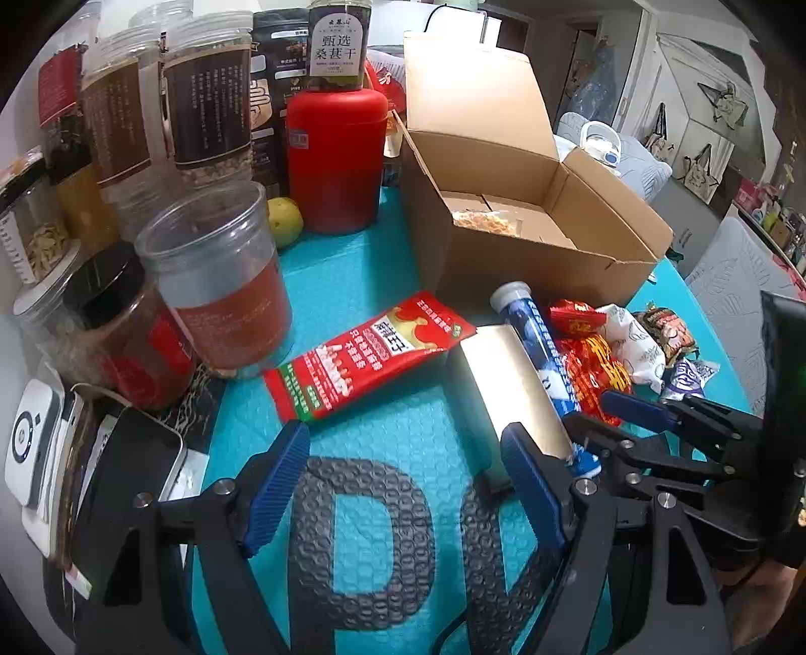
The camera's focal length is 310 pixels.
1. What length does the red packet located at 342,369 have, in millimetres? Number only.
131
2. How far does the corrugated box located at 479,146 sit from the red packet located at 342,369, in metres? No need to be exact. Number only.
0.34
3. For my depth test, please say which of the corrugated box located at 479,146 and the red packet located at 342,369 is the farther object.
corrugated box
